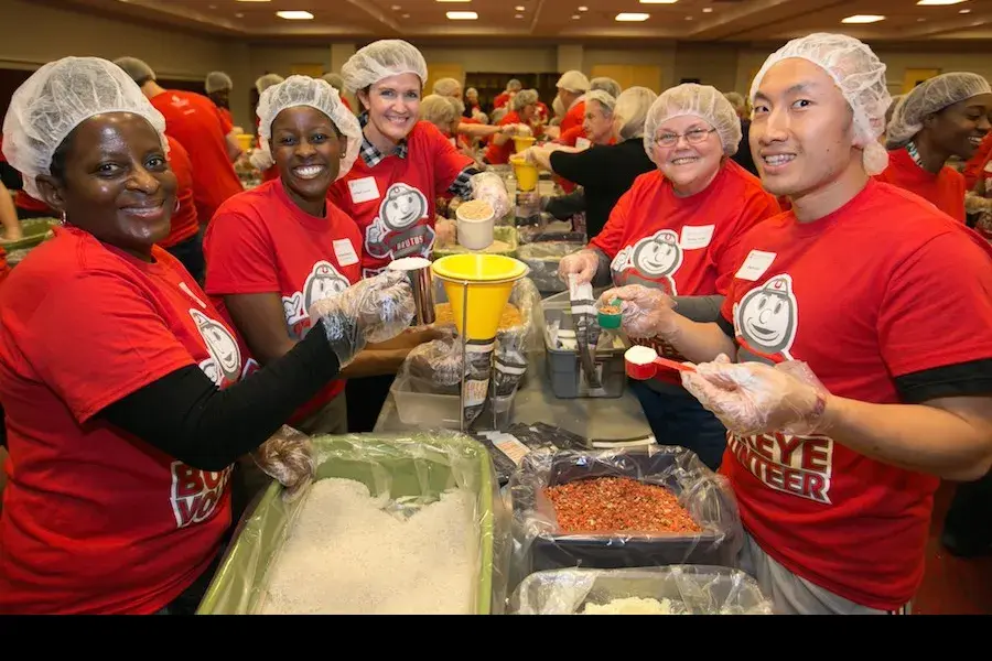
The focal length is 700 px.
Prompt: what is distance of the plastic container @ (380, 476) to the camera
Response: 53.1 inches

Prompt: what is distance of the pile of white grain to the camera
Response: 46.8 inches

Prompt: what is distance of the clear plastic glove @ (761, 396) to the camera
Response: 36.1 inches

